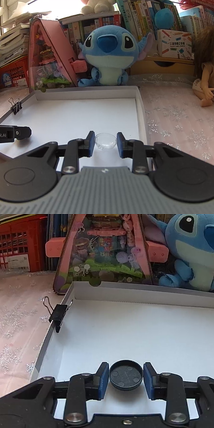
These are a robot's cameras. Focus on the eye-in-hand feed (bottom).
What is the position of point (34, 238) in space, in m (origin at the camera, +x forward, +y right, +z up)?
(0.333, -0.164, 0.179)

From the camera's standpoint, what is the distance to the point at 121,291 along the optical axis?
288 millimetres

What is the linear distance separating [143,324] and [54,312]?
4.97 inches

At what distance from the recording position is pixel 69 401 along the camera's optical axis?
0.073m

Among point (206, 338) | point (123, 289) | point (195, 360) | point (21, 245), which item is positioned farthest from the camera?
point (21, 245)

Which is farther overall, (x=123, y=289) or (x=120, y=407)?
(x=123, y=289)

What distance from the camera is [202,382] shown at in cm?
8.4

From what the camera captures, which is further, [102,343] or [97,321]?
[97,321]

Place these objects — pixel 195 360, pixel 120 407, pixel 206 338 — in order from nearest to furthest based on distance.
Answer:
pixel 120 407 < pixel 195 360 < pixel 206 338

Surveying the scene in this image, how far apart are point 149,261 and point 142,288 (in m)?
0.049

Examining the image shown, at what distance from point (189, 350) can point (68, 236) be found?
0.249m

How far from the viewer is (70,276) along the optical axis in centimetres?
29.9

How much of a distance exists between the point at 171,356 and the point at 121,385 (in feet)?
0.276

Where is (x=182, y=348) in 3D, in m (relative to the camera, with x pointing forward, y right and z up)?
(0.216, 0.100, -0.036)

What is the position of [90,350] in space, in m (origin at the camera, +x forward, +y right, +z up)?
(0.209, -0.020, -0.035)

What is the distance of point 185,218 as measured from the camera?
9.62 inches

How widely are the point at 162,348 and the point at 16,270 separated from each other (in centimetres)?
36.5

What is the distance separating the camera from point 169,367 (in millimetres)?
192

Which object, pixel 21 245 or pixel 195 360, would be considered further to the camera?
pixel 21 245

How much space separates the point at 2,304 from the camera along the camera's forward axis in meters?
0.278

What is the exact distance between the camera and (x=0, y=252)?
35.4 centimetres

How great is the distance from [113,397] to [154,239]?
287 millimetres

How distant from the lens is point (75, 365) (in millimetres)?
190
